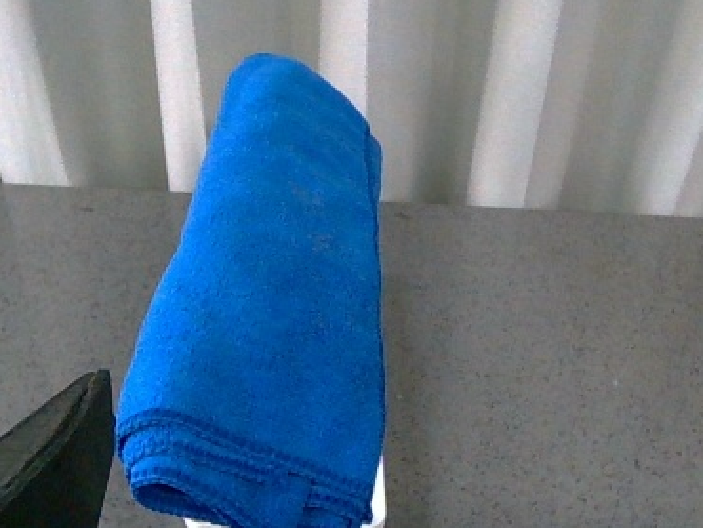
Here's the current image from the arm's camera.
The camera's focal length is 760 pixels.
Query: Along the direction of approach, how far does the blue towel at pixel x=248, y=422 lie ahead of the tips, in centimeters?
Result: ~13 centimeters
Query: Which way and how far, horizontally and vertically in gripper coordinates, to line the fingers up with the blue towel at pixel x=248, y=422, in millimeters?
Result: 45 millimeters to the left and 124 millimeters down
